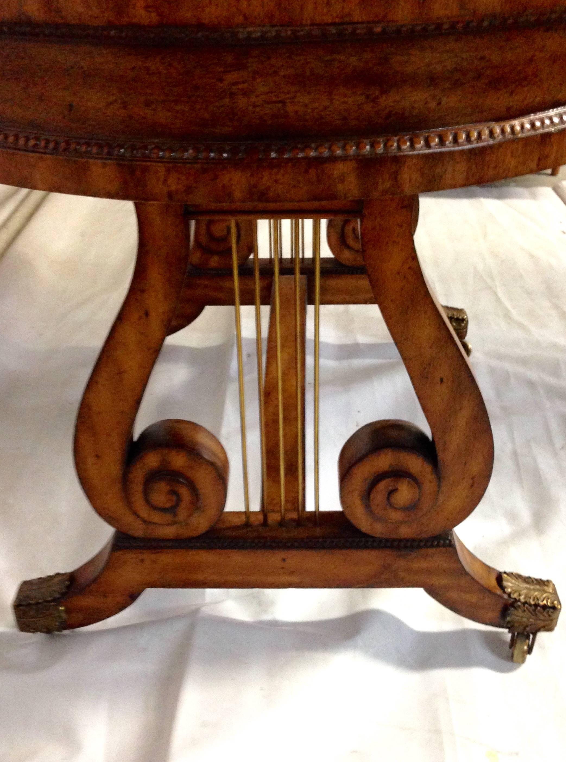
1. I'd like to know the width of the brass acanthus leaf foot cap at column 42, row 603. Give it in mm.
A gripper closing on the brass acanthus leaf foot cap at column 42, row 603 needs an opening of about 61 mm.
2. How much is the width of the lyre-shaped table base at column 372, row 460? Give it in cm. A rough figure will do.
The lyre-shaped table base at column 372, row 460 is roughly 45 cm across.
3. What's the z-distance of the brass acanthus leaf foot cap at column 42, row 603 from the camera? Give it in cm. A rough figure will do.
From the lens, the brass acanthus leaf foot cap at column 42, row 603 is about 146 cm away.
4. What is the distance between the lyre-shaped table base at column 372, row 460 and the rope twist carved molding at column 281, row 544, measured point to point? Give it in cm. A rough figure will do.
Measured point to point, the lyre-shaped table base at column 372, row 460 and the rope twist carved molding at column 281, row 544 are 16 cm apart.
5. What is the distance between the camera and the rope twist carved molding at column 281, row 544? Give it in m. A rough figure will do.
The estimated depth of the rope twist carved molding at column 281, row 544 from the camera is 1.41 m.
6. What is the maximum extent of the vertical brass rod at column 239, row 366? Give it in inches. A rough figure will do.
Measured along its longest side, the vertical brass rod at column 239, row 366 is about 12 in.
